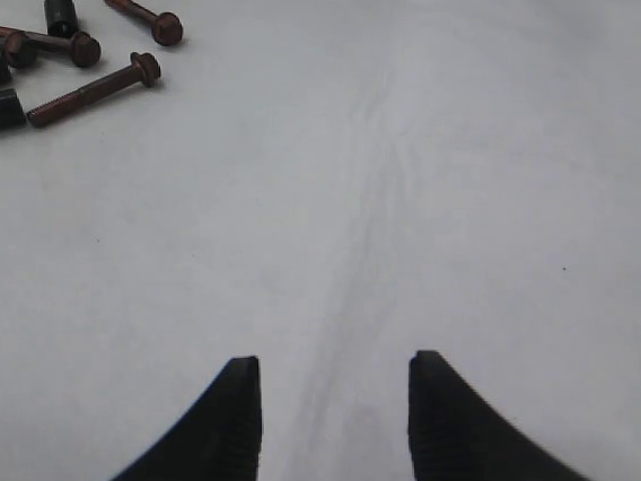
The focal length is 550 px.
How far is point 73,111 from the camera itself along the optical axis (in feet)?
0.996

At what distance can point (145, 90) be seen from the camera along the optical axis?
1.048 feet

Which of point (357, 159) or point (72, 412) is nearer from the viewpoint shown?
point (72, 412)

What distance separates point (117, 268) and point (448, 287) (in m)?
0.147

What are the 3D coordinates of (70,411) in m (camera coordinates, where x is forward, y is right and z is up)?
(0.206, -0.090, -0.062)

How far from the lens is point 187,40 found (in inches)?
13.92

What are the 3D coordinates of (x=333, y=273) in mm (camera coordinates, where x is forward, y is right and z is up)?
(253, 6, -15)

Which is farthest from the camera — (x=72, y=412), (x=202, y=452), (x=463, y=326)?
(x=463, y=326)

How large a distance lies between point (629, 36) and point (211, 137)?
322mm

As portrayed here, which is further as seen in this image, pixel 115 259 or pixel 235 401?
pixel 115 259

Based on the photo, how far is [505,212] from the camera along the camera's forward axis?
0.285 metres

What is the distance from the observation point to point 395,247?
0.869 ft

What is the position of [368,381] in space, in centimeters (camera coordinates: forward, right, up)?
(22.3, 1.9, -5.6)

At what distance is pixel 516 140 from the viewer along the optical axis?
321mm

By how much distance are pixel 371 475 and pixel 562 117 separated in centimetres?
24.7

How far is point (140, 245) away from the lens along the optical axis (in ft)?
0.831

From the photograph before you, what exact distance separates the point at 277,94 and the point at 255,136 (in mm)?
39

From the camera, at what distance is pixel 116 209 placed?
0.265 meters

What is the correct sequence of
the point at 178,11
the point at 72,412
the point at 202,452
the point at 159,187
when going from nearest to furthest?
the point at 202,452 < the point at 72,412 < the point at 159,187 < the point at 178,11

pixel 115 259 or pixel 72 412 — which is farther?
pixel 115 259

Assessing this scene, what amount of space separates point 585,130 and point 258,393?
0.296 metres

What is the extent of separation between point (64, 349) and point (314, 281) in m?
0.103

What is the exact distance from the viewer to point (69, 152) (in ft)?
0.934
